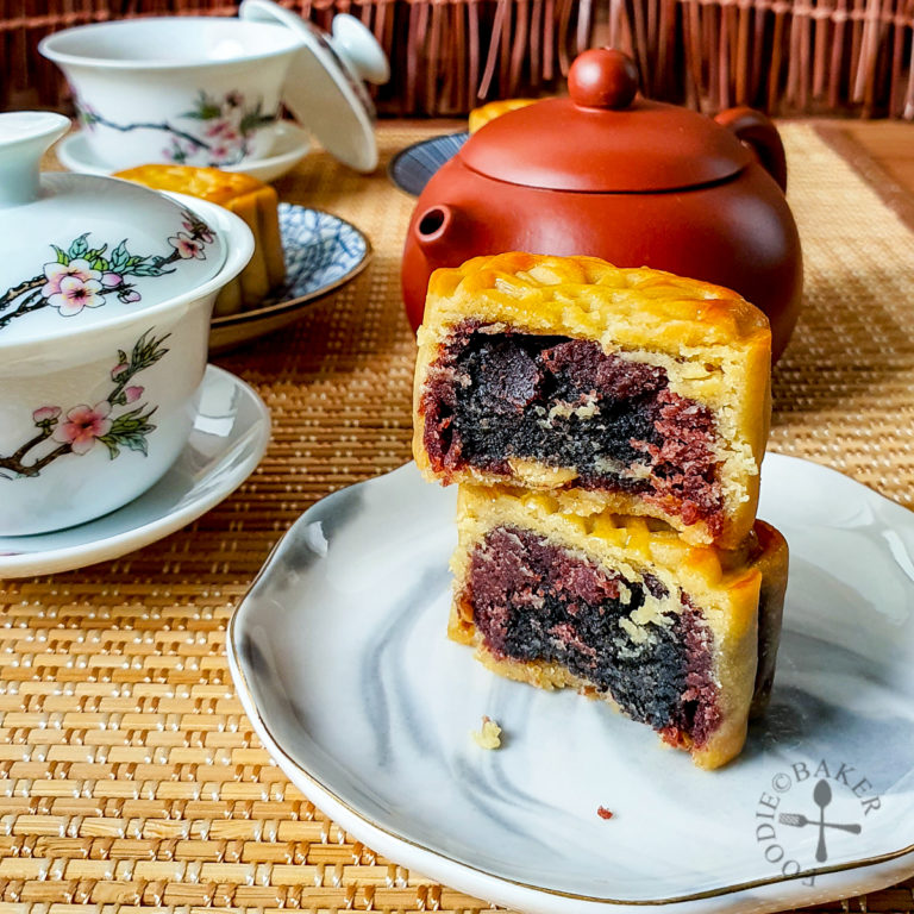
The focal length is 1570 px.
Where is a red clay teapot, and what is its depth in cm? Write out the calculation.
Pixel: (617, 192)
Endpoints: (431, 181), (784, 202)
Apparent size = √((784 - 431)² + (202 - 181)²) = 354 px
Actual size ≈ 8.2 cm
Distance = focal length · actual size / apparent size = 1570 · 8.2 / 354 = 36.4 cm
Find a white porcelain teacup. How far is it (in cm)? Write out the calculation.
Pixel: (175, 88)
Endpoints: (39, 50), (280, 91)
Apparent size = √((280 - 39)² + (91 - 50)²) = 244 px
Actual size ≈ 7.7 cm
Distance = focal length · actual size / apparent size = 1570 · 7.7 / 244 = 49.5 cm
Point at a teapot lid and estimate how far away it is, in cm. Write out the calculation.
Pixel: (606, 138)
Endpoints: (473, 136), (749, 150)
Apparent size = √((749 - 473)² + (150 - 136)²) = 276 px
Actual size ≈ 6.4 cm
Distance = focal length · actual size / apparent size = 1570 · 6.4 / 276 = 36.4 cm
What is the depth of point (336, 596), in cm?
32.5
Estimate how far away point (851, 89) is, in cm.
65.7
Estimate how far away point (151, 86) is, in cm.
48.1
